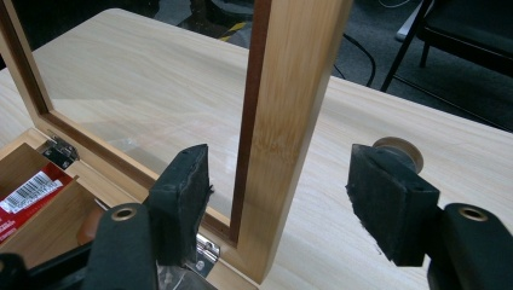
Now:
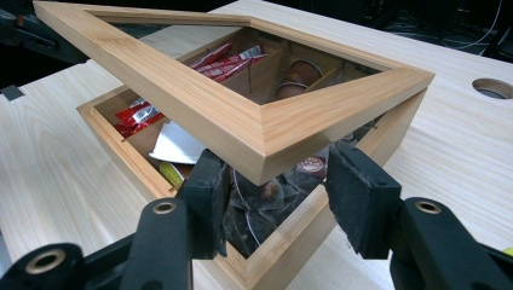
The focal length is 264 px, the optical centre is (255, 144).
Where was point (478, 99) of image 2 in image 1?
hidden
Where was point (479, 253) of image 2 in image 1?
on the gripper
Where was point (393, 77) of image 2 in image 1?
out of view
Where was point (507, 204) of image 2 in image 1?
out of view
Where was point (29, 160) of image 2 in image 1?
out of view
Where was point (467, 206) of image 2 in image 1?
out of view
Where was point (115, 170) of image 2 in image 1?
out of view
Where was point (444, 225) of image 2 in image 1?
on the gripper
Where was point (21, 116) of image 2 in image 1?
out of view
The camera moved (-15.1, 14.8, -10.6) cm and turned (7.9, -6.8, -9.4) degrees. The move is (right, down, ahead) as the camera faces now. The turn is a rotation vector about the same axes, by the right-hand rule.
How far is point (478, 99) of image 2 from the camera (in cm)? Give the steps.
Match in image 1: hidden, so can't triangulate
Estimated depth ≈ 33.3 cm
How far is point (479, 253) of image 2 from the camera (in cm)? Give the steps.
Match in image 1: it moves with the camera, so can't triangulate
Estimated depth ≈ 5.1 cm
